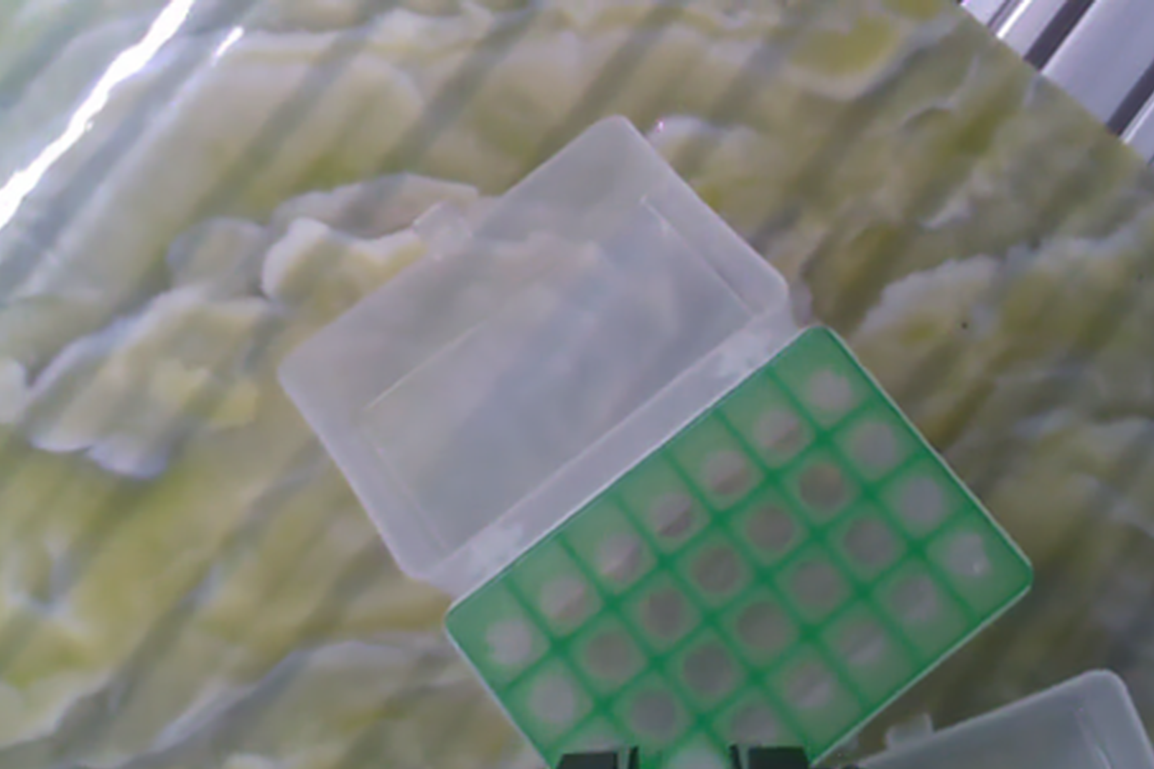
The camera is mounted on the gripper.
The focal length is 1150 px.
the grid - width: 8 centimetres
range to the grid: 28 centimetres
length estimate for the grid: 12 centimetres
